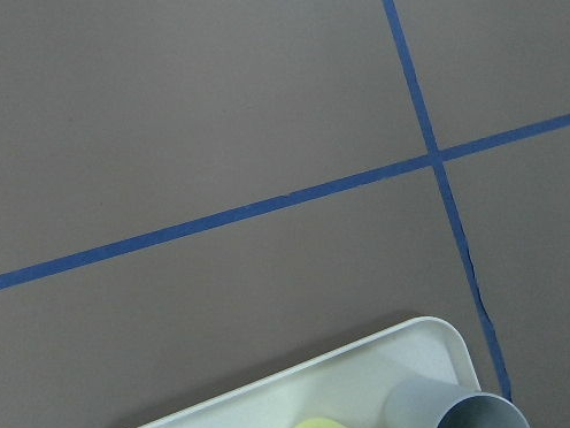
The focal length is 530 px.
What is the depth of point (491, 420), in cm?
36.9
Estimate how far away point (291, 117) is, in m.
0.43
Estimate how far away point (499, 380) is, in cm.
43.5
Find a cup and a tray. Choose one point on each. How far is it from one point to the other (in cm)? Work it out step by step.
Cup: at (426, 410), depth ≈ 36.0 cm
Tray: at (344, 384), depth ≈ 41.2 cm
Offset across the image ≈ 4.5 cm
Depth offset = 41.2 - 36.0 = 5.2 cm
Straight-line distance = sqrt(offset across the image^2 + depth offset^2) = sqrt(4.5^2 + 5.2^2) = 6.9 cm
